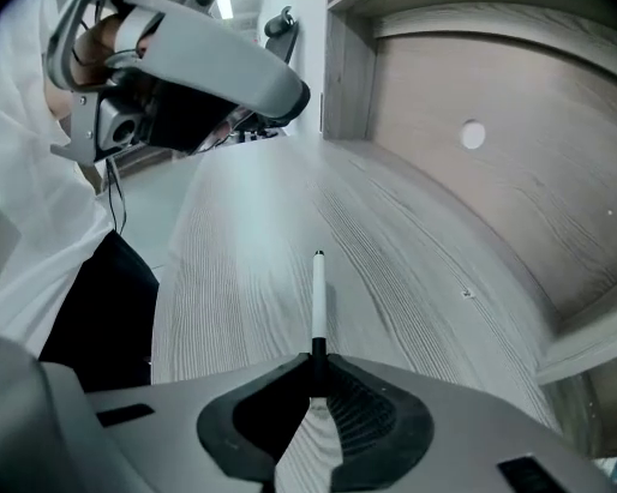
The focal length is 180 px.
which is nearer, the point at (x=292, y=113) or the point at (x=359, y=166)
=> the point at (x=292, y=113)
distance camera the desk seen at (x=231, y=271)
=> 172 millimeters
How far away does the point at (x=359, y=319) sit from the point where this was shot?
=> 135 millimeters
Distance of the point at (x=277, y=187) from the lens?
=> 281 millimeters
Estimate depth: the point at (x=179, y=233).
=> 217 millimeters
